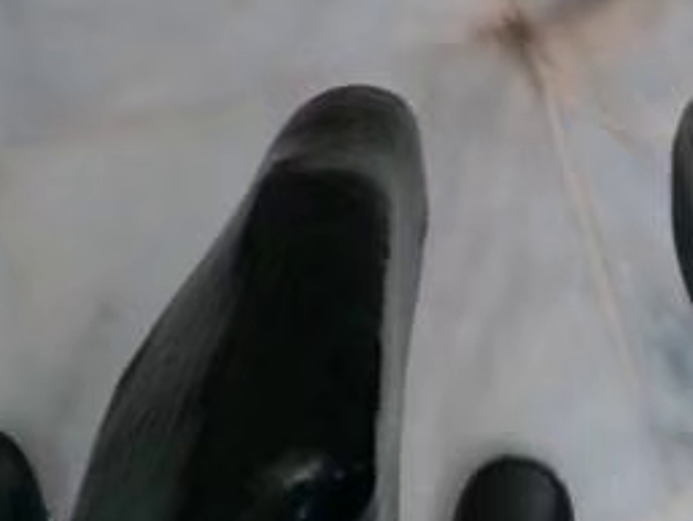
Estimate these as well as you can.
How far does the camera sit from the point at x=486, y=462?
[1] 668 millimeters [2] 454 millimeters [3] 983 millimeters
[1] 668 millimeters
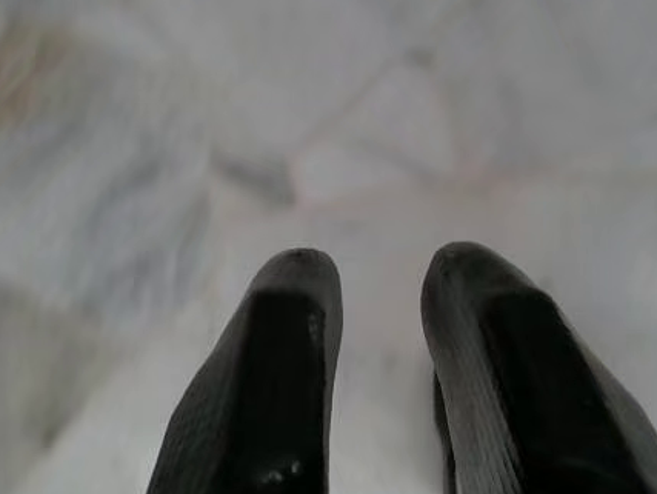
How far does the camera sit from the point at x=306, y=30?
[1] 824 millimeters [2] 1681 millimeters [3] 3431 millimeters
[1] 824 millimeters
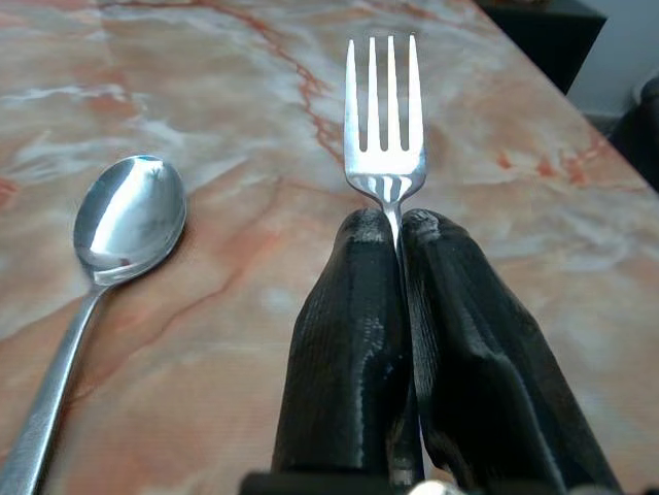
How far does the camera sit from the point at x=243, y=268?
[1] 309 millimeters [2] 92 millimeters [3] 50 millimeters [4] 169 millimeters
[4] 169 millimeters
